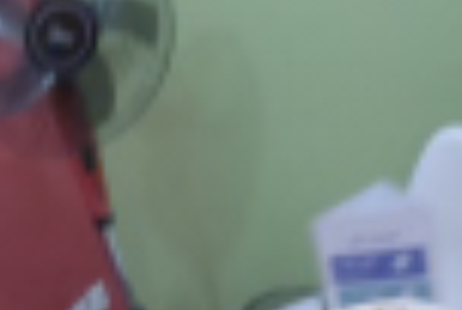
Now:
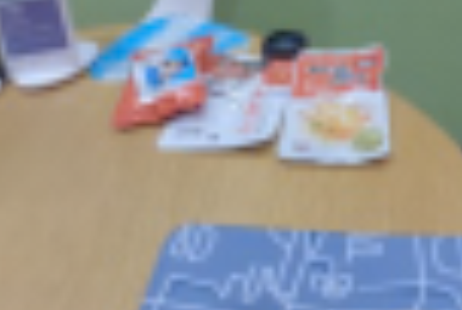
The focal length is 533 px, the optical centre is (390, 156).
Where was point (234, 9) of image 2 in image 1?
hidden
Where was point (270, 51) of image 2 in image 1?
out of view
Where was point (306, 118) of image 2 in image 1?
out of view
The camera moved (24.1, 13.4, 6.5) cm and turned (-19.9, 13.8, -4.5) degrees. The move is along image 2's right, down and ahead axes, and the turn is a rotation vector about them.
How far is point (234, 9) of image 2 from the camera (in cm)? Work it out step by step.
Match in image 1: hidden, so can't triangulate
Depth by eye ≈ 127.4 cm
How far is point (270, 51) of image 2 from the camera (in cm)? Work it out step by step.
Match in image 1: out of view, so can't triangulate
Depth by eye ≈ 50.3 cm
